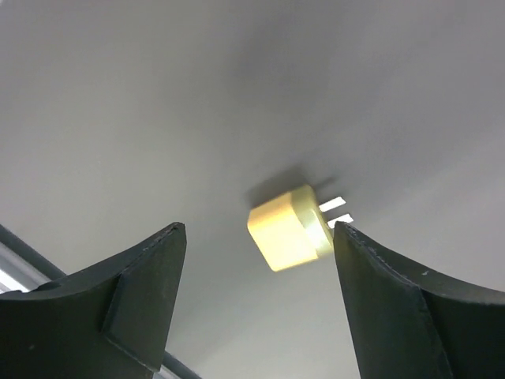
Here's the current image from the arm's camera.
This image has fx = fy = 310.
Query: How far the fingers are from the yellow charger block (cm)?
Result: 3.7
